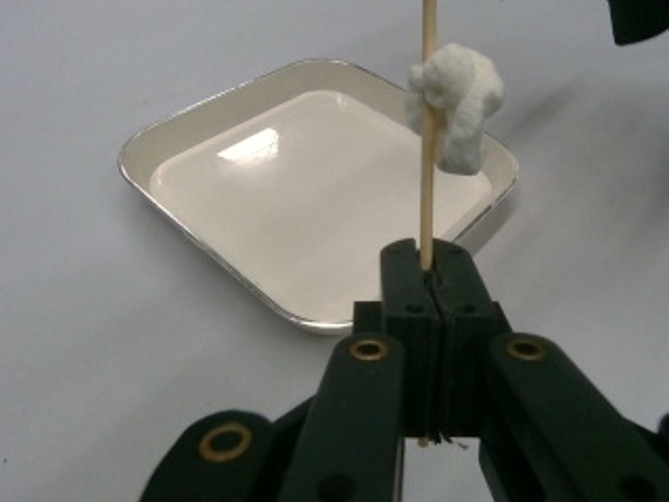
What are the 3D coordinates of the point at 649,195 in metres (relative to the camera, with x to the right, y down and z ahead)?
(0.174, -0.031, 0.236)

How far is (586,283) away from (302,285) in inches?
4.99

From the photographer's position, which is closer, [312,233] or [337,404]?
[337,404]

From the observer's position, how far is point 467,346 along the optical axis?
0.237 feet

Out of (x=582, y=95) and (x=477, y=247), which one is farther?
(x=582, y=95)

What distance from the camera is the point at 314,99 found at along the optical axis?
279 millimetres

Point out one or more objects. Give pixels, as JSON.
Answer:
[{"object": "white marshmallow", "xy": [458, 99]}, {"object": "thin wooden skewer", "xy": [429, 134]}]

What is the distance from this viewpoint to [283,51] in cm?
32.3

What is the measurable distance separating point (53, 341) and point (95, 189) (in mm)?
82

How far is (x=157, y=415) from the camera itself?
15.5 centimetres

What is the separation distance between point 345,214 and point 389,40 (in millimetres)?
193

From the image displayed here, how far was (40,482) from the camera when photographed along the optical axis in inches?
5.59

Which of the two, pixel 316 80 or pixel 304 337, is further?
pixel 316 80

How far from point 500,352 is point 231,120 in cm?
22.4

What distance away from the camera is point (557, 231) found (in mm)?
216

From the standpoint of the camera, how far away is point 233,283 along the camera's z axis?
19.1 cm

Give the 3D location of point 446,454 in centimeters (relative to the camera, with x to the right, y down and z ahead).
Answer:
(3.7, 6.8, 14.7)

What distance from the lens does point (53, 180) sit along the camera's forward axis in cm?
22.7
